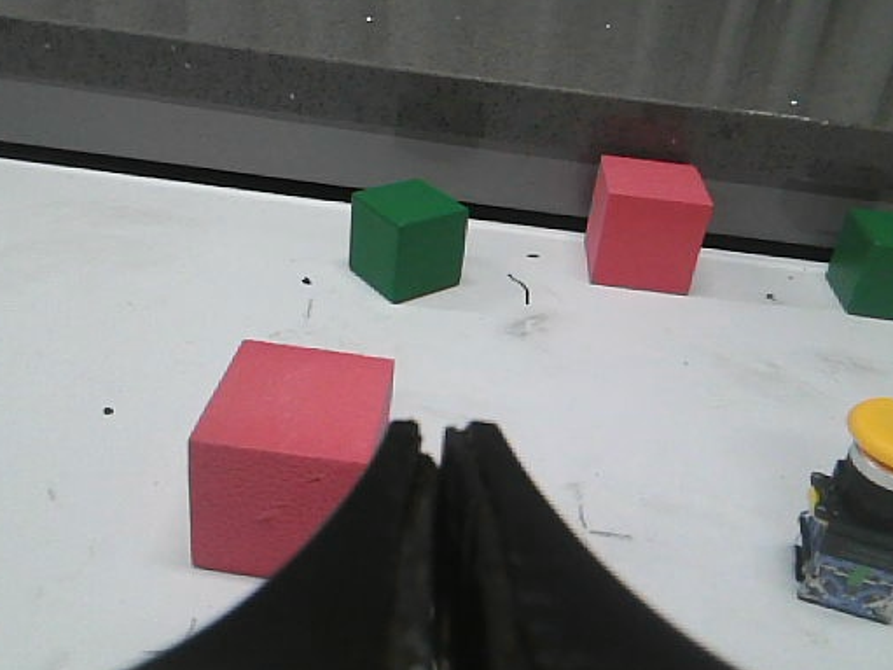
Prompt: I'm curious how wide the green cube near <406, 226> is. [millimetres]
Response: about 64mm

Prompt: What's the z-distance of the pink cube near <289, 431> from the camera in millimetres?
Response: about 281mm

